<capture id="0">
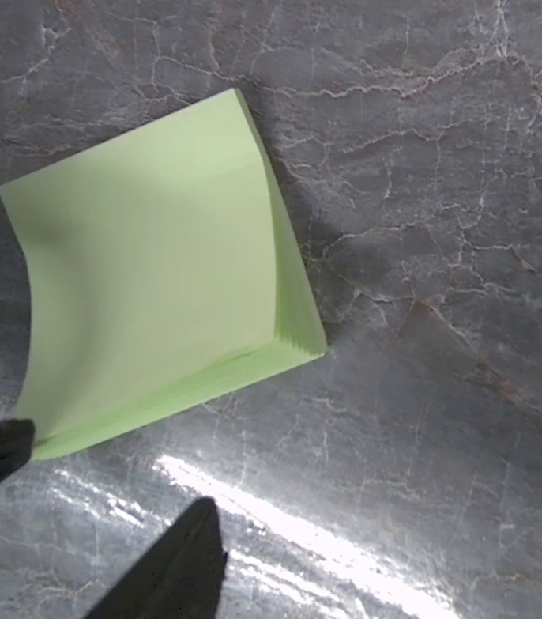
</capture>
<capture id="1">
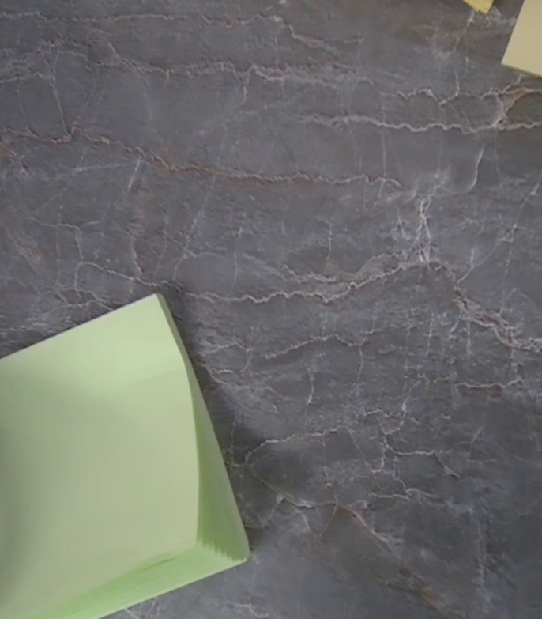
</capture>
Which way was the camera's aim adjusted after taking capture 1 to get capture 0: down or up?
Down.
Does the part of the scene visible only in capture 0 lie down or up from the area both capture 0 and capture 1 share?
Down.
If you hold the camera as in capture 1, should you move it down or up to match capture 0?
Down.
